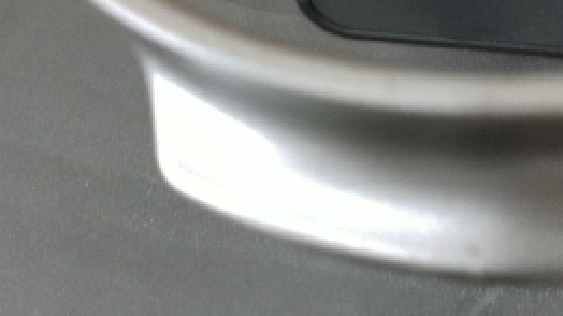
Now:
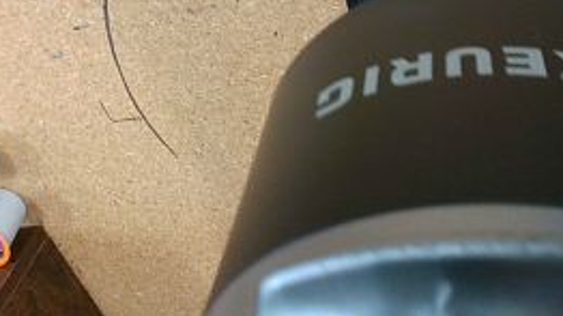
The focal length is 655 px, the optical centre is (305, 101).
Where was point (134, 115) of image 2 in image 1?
out of view
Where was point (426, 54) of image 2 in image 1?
out of view
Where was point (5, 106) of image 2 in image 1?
out of view
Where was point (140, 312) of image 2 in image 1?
out of view
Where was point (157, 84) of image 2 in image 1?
out of view
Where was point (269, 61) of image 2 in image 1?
out of view
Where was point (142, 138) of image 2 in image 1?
out of view
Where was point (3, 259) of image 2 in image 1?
out of view
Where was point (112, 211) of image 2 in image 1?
out of view
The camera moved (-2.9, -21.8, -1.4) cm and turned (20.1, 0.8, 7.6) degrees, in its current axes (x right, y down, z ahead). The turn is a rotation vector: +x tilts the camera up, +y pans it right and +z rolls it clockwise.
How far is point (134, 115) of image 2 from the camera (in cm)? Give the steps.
In image 1: out of view, so can't triangulate
Estimated depth ≈ 45.8 cm
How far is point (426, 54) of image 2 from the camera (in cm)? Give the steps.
In image 1: out of view, so can't triangulate
Estimated depth ≈ 13.0 cm
